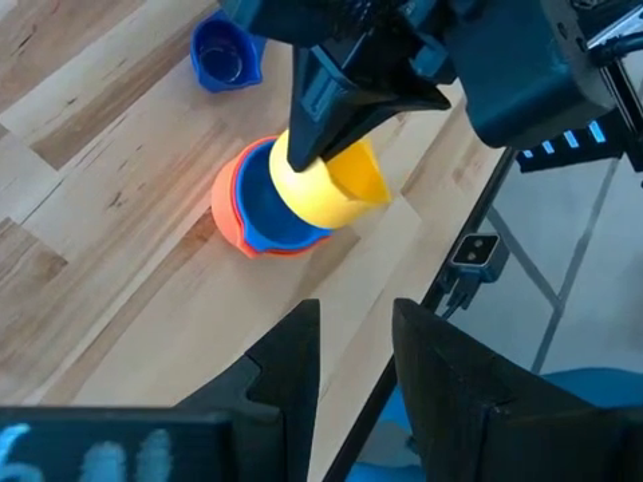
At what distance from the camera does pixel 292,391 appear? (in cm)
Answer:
approx. 6.2 cm
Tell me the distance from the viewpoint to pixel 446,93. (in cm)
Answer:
approx. 49.2 cm
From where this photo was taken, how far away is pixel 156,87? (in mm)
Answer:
approx. 316 mm
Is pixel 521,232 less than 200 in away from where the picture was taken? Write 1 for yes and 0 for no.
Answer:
1
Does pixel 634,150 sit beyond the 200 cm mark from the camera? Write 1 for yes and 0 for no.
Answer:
0
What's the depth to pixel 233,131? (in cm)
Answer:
approx. 34.8 cm
